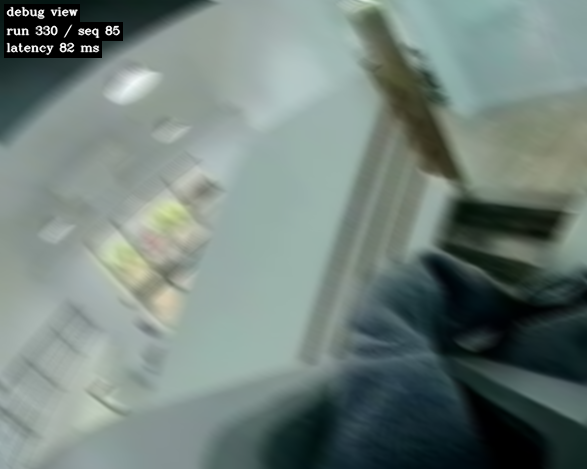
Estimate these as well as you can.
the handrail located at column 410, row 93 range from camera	1.45 meters
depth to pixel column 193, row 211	7.15 meters
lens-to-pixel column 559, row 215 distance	0.93 meters
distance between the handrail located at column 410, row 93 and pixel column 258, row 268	1.28 meters
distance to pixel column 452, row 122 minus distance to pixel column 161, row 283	-4.49 meters
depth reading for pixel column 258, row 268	1.53 meters
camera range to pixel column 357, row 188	1.55 meters
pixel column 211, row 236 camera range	1.47 meters
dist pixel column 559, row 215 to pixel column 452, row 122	2.37 meters
